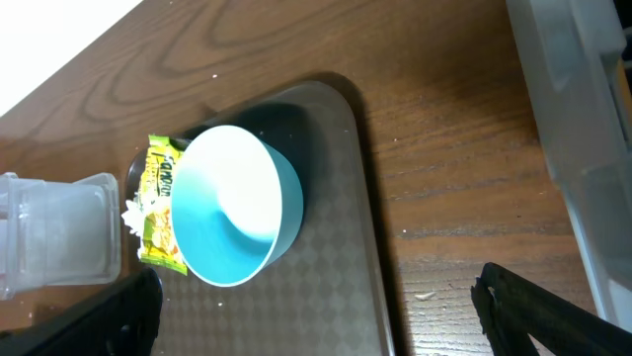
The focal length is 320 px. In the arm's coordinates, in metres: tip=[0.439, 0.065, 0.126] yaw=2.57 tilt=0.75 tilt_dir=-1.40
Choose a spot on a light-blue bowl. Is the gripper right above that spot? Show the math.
Light-blue bowl: pixel (235, 191)
Spot straight below the gripper: (424, 247)
Gap right in the image: about -0.165 m
Gap up in the image: about 0.040 m
Image right, in the arm's axes = (cos(yaw), sin(yaw)) = (cos(2.57), sin(2.57)) = (-0.841, 0.541)
Image up, in the arm's axes = (-sin(yaw), cos(yaw)) = (-0.541, -0.841)
Move = gap right * image right + gap up * image up = -0.165 * (-0.841, 0.541) + 0.040 * (-0.541, -0.841) = (0.117, -0.123) m
Goal = tip + move = (0.439, 0.065) + (0.117, -0.123) = (0.556, -0.058) m
Distance to move = sqrt(0.117^2 + (-0.123)^2) = 0.170 m
Lined up (within 0.02 m)? 0.170 >= 0.02, so no
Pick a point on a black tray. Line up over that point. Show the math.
Black tray: pixel (308, 310)
Spot straight below the gripper: (424, 247)
Gap right in the image: about -0.088 m
Gap up in the image: about -0.053 m
Image right, in the arm's axes = (cos(yaw), sin(yaw)) = (cos(2.57), sin(2.57)) = (-0.841, 0.541)
Image up, in the arm's axes = (-sin(yaw), cos(yaw)) = (-0.541, -0.841)
Move = gap right * image right + gap up * image up = -0.088 * (-0.841, 0.541) + (-0.053) * (-0.541, -0.841) = (0.103, -0.003) m
Goal = tip + move = (0.439, 0.065) + (0.103, -0.003) = (0.542, 0.062) m
Distance to move = sqrt(0.103^2 + (-0.003)^2) = 0.103 m
Lined up already (within 0.02 m)? 0.103 >= 0.02, so no
